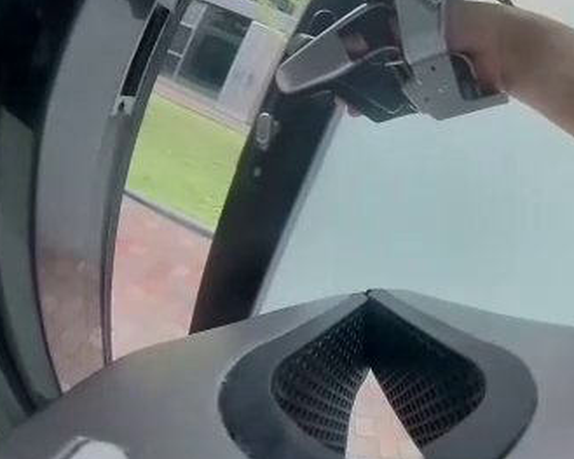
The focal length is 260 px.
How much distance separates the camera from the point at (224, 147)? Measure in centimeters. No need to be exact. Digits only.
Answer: 391
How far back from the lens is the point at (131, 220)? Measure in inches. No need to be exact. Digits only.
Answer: 69
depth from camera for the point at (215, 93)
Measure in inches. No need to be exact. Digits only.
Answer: 256
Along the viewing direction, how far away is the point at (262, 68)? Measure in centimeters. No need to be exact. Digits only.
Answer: 597
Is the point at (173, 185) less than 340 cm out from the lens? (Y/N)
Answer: Y.
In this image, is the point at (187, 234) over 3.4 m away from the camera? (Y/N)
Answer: N.
